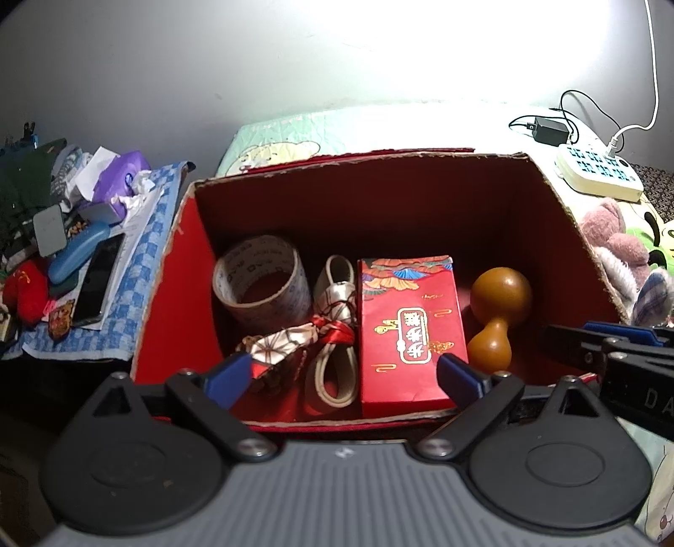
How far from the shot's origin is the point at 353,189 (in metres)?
0.253

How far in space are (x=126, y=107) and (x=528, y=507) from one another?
2.636ft

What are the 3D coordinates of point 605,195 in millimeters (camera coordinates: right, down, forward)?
(414, -136, 361)

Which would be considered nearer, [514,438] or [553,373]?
[514,438]

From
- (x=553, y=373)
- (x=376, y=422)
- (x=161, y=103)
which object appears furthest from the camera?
(x=161, y=103)

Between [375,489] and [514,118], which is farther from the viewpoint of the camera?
[514,118]

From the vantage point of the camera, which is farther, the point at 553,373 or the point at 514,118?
the point at 514,118

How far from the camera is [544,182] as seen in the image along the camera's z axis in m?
0.206

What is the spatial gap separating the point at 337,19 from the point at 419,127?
0.839 feet

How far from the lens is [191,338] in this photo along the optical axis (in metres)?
0.214

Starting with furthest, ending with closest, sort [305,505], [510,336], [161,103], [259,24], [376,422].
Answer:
[161,103] > [259,24] > [510,336] > [376,422] > [305,505]

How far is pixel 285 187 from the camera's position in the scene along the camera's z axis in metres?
0.245

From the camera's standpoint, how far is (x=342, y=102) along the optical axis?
0.558 meters

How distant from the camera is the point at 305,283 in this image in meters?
0.284

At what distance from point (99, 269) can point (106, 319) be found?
0.103 meters

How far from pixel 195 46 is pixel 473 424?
674 millimetres

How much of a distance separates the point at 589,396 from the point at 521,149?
20.20 inches

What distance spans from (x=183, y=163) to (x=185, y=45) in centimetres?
24.8

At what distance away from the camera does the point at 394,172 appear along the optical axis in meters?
0.241

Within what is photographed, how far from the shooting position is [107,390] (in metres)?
0.070

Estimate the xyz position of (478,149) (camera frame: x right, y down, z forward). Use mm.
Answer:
(214, -214, 450)

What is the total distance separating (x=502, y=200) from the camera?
0.264 m

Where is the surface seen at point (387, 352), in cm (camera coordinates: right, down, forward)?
(3.0, 5.4, 22.7)
